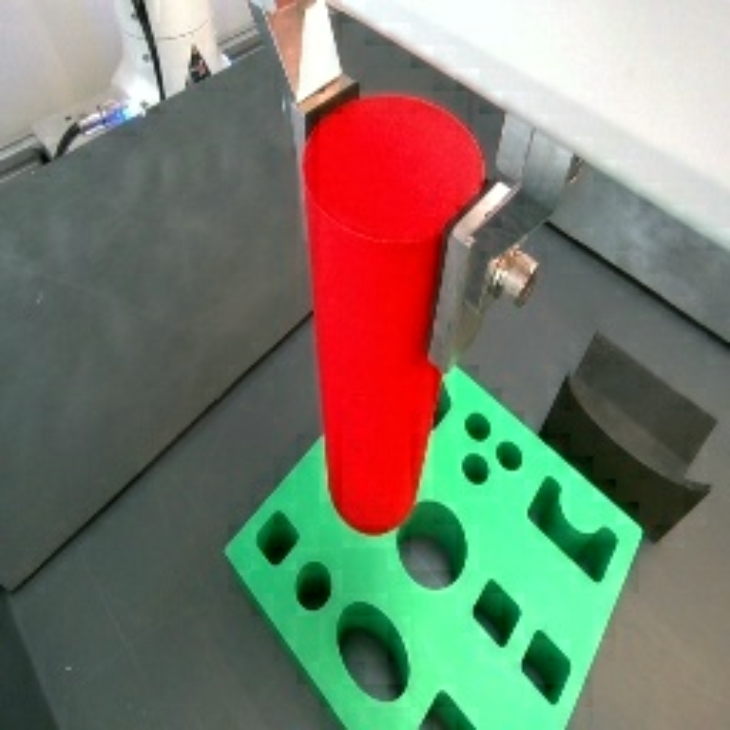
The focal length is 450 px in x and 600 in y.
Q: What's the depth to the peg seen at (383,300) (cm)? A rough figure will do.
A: The peg seen at (383,300) sits about 13 centimeters away.
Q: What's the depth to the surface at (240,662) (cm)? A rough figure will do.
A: The surface at (240,662) sits about 34 centimeters away.
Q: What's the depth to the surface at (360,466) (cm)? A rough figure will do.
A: The surface at (360,466) sits about 19 centimeters away.
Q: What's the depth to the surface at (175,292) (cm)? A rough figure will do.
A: The surface at (175,292) sits about 42 centimeters away.
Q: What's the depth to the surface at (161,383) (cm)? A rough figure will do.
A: The surface at (161,383) sits about 42 centimeters away.
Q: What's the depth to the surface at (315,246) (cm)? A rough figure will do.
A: The surface at (315,246) sits about 13 centimeters away.
